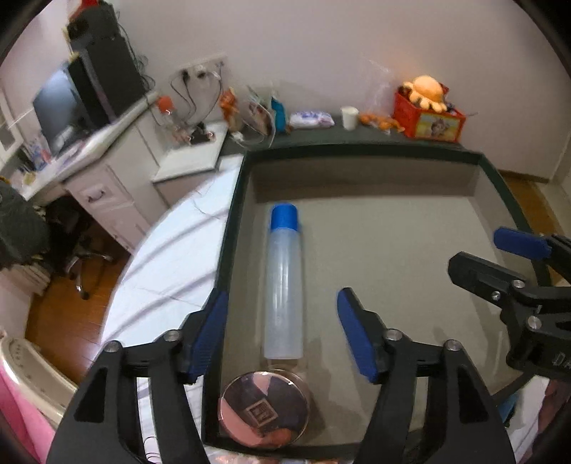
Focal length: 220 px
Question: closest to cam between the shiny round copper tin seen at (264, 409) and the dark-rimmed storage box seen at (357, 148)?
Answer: the shiny round copper tin

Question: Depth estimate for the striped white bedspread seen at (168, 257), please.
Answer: 20 centimeters

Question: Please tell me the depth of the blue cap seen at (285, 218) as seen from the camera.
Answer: 18 centimeters

